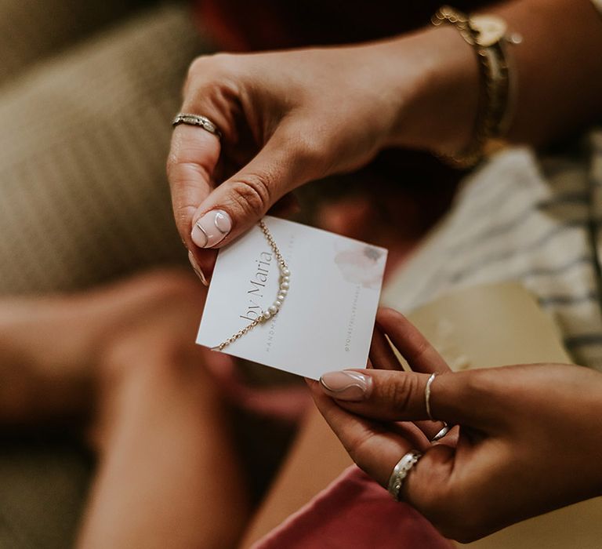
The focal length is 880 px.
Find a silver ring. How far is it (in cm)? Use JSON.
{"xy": [402, 473], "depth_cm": 29.4}
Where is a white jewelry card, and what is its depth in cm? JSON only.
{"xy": [306, 306], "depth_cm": 31.7}
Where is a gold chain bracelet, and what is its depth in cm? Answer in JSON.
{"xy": [489, 79], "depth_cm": 41.7}
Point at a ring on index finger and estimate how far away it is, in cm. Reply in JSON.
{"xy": [197, 122], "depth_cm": 33.5}
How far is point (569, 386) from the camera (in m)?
0.285
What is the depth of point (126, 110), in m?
0.551
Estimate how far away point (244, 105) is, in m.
0.344
